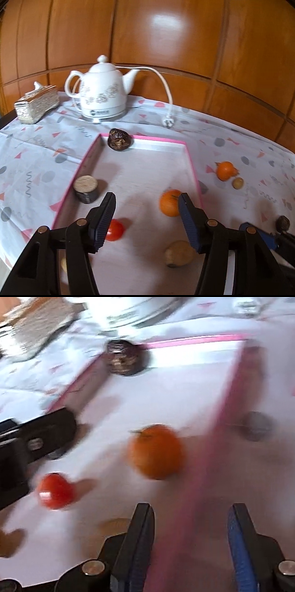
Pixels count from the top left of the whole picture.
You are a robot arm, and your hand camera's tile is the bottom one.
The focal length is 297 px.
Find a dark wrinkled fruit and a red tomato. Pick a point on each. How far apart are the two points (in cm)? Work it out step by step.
Dark wrinkled fruit: pixel (125, 356), depth: about 32.1 cm
Red tomato: pixel (56, 490), depth: about 20.6 cm
Offset in the image plane: about 13.3 cm
Depth offset = 32.1 - 20.6 = 11.5 cm
Straight-line distance = sqrt(offset in the image plane^2 + depth offset^2) = sqrt(13.3^2 + 11.5^2) = 17.6 cm
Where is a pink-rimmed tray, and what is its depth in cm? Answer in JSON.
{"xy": [221, 413], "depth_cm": 20.8}
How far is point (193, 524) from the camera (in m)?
0.18
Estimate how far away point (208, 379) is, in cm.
28.4
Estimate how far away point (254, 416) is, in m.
0.23
